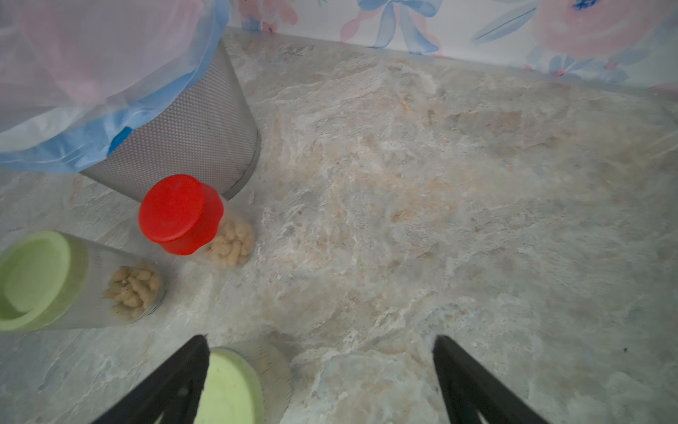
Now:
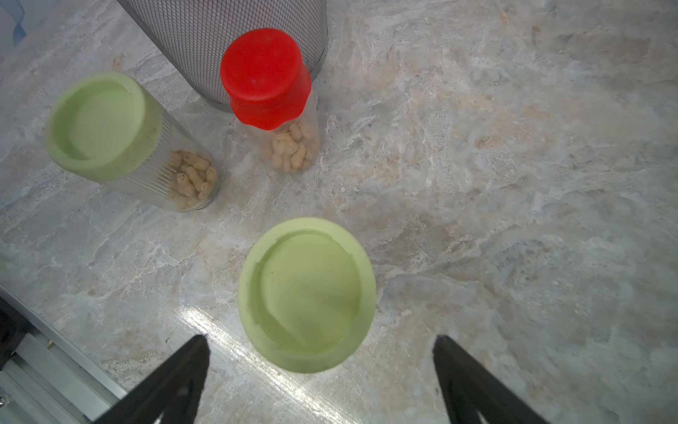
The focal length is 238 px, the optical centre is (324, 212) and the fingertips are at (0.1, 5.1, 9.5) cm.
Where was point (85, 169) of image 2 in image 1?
[15, 329]
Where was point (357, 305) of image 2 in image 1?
out of view
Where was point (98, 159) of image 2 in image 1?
[29, 314]
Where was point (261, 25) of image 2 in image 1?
[182, 162]
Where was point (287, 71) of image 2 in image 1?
[192, 211]
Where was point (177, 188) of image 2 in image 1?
[122, 300]
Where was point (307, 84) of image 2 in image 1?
[214, 213]
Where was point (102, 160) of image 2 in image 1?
[31, 316]
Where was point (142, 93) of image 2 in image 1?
[68, 246]
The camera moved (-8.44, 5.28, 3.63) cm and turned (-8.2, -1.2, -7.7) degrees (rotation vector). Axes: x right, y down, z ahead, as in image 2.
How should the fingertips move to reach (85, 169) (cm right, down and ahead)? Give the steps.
Same point in image 1: (15, 329)
Lens distortion: small, but non-square pixels can throw off triangulation
Estimated depth ≈ 17.3 cm
Right of the camera ≈ -17.4 cm
Down from the camera ≈ -2.9 cm
Offset = (right, down, depth) - fingertips = (-17.4, -2.9, 17.3) - (0.1, 5.1, 9.5) = (-17.5, -8.0, 7.8) cm
Between the fingers? no
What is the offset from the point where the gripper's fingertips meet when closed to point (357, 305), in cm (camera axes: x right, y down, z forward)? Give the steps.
Same point in image 1: out of view, so can't triangulate
Estimated depth ≈ 13.7 cm
Right of the camera ≈ 1.9 cm
Down from the camera ≈ 5.0 cm
Offset = (right, down, depth) - fingertips = (1.9, 5.0, 13.7) - (0.1, 5.1, 9.5) = (1.8, -0.1, 4.2) cm
Between the fingers? no
